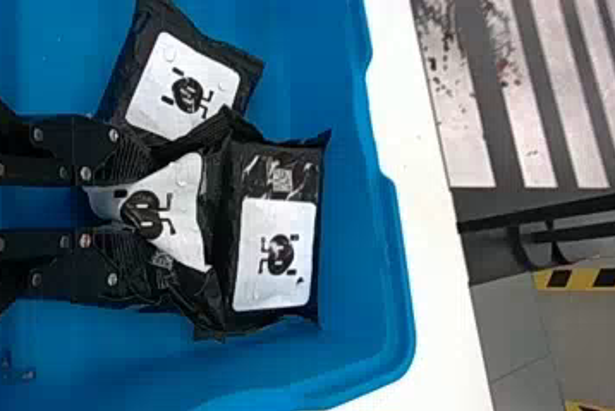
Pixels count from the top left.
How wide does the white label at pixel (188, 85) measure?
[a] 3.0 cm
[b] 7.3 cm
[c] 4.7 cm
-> c
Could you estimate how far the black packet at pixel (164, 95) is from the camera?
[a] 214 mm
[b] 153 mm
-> a
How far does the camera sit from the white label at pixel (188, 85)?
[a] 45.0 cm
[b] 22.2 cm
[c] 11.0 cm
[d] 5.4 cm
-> b
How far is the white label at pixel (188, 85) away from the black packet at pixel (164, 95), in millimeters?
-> 16 mm
